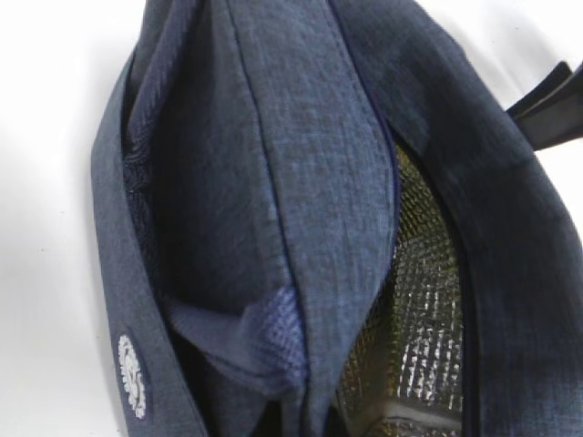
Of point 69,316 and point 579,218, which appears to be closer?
point 69,316

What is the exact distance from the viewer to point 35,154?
11.21 inches

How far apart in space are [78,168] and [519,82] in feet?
1.315

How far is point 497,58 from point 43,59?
0.398 meters

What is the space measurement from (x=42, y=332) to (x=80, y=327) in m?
0.019

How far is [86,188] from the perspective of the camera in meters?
0.286

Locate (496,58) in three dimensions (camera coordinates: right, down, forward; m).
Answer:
(0.201, -0.142, 0.443)

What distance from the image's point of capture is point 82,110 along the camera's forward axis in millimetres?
304

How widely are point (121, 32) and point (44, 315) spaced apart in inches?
8.12

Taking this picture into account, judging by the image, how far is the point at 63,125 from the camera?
297mm

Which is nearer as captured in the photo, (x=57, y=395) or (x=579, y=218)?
(x=57, y=395)

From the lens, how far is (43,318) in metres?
0.253

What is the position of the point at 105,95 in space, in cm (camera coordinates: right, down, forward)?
(-12.9, -7.5, 31.2)

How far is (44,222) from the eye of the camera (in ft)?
0.890

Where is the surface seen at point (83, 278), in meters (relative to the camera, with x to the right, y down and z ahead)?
(-0.123, 0.044, 0.266)

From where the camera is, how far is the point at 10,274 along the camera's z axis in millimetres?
256

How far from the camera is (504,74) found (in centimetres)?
43.8

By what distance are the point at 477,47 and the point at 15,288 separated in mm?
434

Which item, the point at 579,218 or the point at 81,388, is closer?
the point at 81,388

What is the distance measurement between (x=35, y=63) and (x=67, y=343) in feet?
0.618

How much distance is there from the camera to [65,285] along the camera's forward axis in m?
0.262
